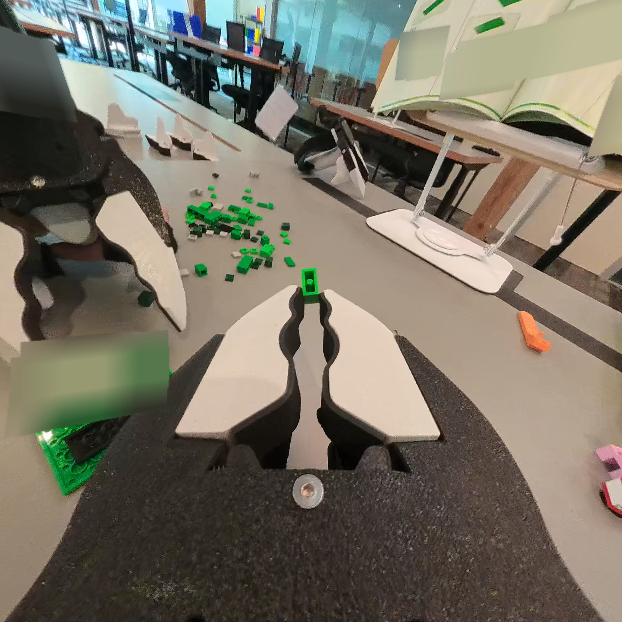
From the viewpoint of this photo, the point at (530, 384) is 24.8 centimeters away.
From the lens, the point at (566, 613) is about 3.9 centimeters away.
The point at (329, 302) is at a depth of 11.4 centimeters.
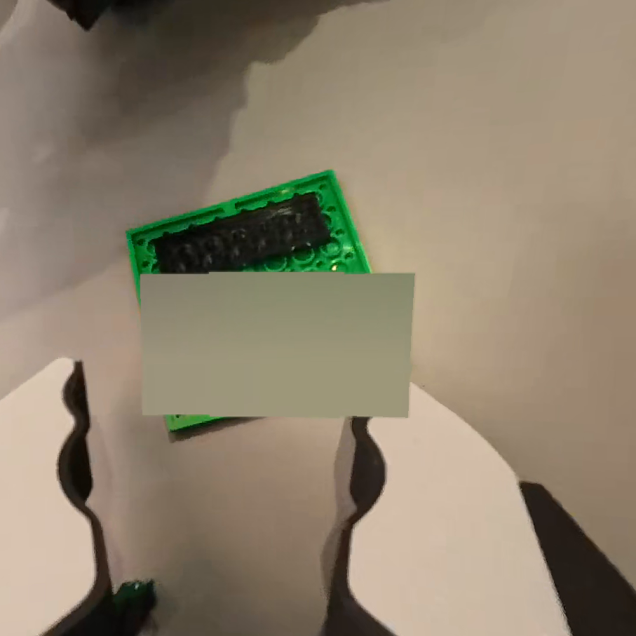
From the viewpoint of this photo, the point at (604, 603) is 7.4 centimeters away.
From the lens, the point at (155, 49) is about 20.6 centimeters away.
The point at (30, 149) is at a depth of 18.7 centimeters.
